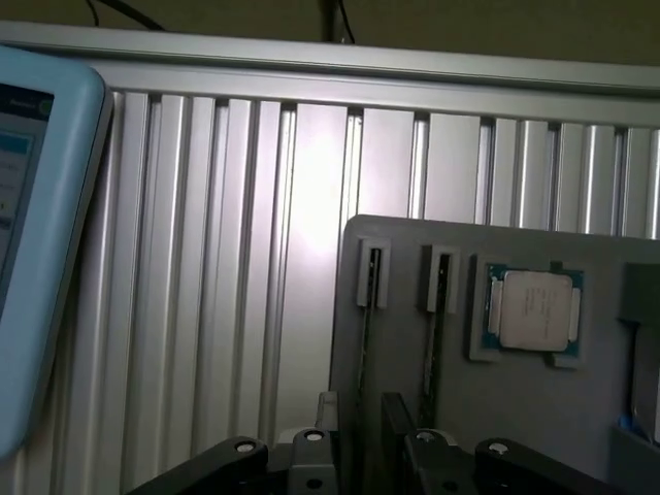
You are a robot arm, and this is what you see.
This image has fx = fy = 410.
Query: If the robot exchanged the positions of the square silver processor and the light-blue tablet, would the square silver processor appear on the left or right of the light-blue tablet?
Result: Left.
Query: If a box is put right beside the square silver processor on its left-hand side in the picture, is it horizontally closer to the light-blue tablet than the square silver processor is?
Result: Yes.
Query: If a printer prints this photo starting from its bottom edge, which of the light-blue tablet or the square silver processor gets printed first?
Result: The square silver processor.
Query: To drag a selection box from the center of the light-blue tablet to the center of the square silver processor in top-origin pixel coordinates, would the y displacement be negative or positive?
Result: Positive.
